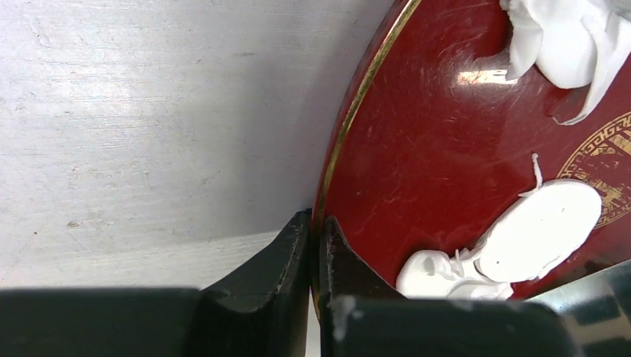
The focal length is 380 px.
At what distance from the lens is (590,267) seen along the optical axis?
0.209 m

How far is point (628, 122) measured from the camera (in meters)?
0.156

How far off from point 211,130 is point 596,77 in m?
0.133

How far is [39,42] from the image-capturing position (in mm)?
99

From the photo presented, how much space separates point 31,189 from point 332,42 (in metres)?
0.103

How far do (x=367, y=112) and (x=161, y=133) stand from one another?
0.065m

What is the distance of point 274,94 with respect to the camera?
0.120 meters

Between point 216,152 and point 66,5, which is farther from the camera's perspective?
point 216,152

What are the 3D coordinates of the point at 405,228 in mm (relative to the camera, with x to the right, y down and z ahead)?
(38, 21, 160)

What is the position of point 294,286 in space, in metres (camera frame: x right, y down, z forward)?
(-0.005, 0.025, 0.089)

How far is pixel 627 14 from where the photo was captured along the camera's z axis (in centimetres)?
12.1

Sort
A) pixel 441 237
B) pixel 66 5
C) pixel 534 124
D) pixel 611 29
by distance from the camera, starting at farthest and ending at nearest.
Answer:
1. pixel 441 237
2. pixel 534 124
3. pixel 611 29
4. pixel 66 5

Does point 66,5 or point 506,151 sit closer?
point 66,5

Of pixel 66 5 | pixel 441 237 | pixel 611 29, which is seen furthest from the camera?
pixel 441 237

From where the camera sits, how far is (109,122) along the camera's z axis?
0.114 m

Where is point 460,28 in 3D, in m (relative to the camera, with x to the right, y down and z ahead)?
(0.045, -0.047, 0.117)

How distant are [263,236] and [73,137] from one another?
0.072 meters

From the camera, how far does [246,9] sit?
10.5cm

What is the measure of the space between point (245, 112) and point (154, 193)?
0.139 feet

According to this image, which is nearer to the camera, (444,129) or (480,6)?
(480,6)

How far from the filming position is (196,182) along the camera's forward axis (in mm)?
132

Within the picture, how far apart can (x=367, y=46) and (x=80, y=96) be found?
0.084 metres

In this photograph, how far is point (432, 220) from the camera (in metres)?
0.161
